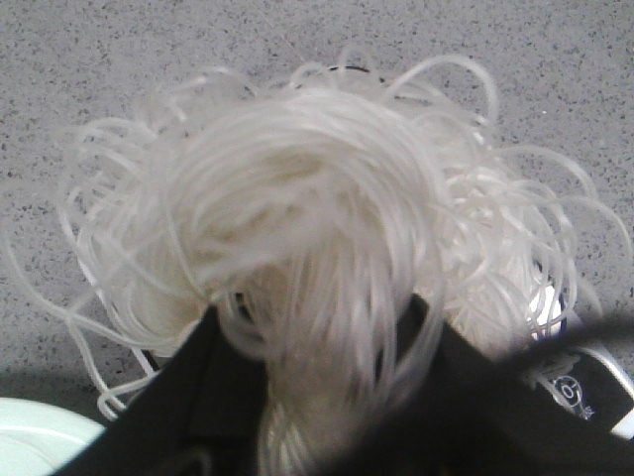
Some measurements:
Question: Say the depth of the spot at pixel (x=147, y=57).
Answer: 24.6 cm

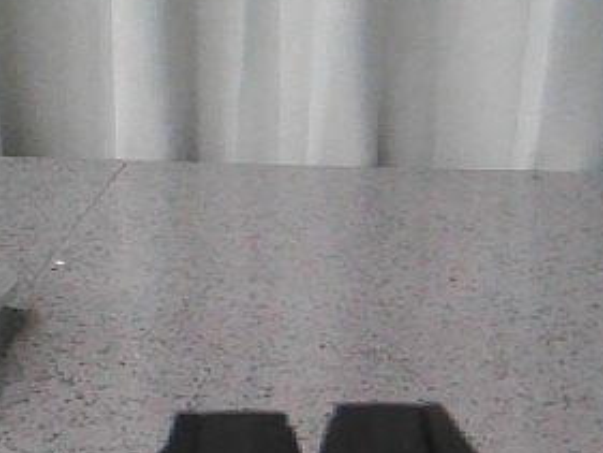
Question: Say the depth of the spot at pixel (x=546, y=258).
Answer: 56.0 cm

